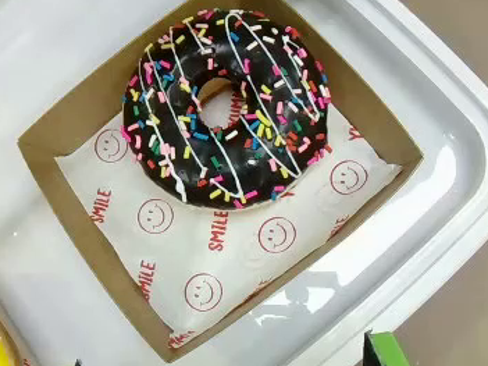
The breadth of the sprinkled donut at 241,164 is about 8.9 cm.
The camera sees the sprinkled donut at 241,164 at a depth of 21.1 cm.
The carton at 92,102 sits 23.7 cm from the camera.
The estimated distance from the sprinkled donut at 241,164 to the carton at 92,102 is 8.2 cm.
